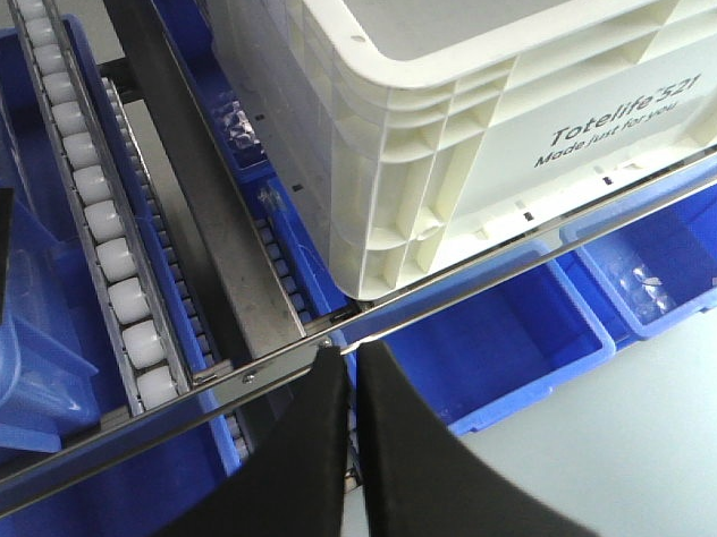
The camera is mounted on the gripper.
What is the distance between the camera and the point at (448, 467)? roughly 76 mm
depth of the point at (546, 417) roughly 1087 mm
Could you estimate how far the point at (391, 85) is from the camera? roughly 200 mm
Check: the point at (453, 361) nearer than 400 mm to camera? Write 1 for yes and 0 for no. 0
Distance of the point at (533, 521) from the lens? roughly 63 mm
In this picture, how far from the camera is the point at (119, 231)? roughly 417 mm
